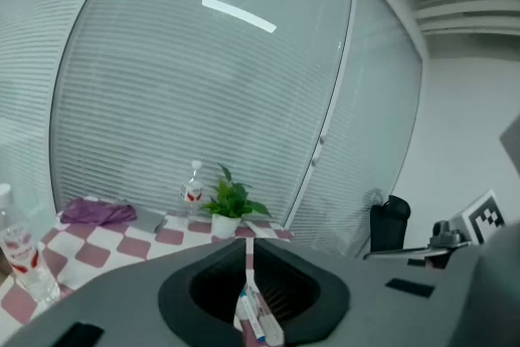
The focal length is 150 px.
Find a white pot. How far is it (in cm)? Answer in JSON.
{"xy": [223, 226], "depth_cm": 46.9}
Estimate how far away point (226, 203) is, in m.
0.451
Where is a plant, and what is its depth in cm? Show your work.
Location: (230, 203)
Edge pixels: (214, 188), (267, 209)
Size in pixels = √((267 − 214)² + (209 − 188)²) = 57 px
Actual size ≈ 18.8 cm
Distance = focal length × actual size / size in pixels = 150 × 18.8 / 57 = 49.5 cm
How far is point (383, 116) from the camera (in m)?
0.780
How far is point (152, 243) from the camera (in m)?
0.363
